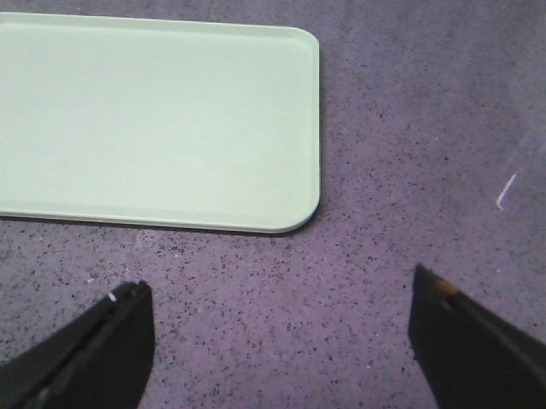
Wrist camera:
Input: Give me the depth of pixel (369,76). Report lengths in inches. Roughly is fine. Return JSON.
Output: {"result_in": 17}
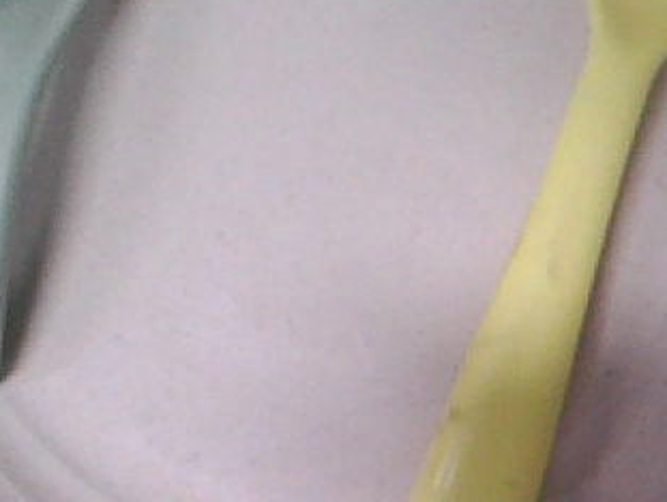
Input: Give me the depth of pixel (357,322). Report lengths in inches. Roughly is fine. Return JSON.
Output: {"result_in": 8}
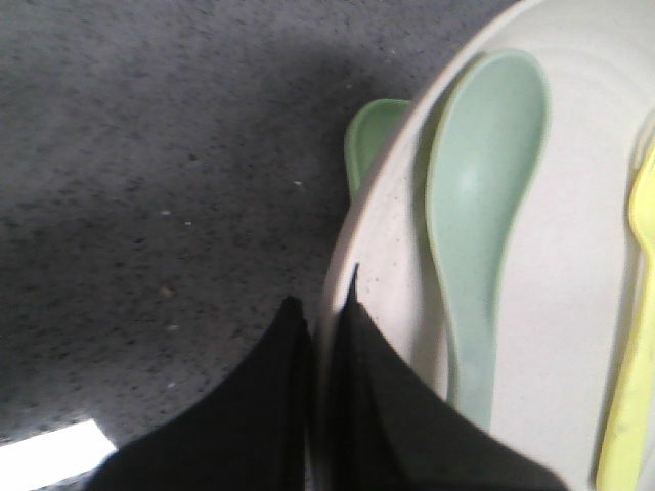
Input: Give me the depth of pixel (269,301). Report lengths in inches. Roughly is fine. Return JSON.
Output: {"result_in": 10}
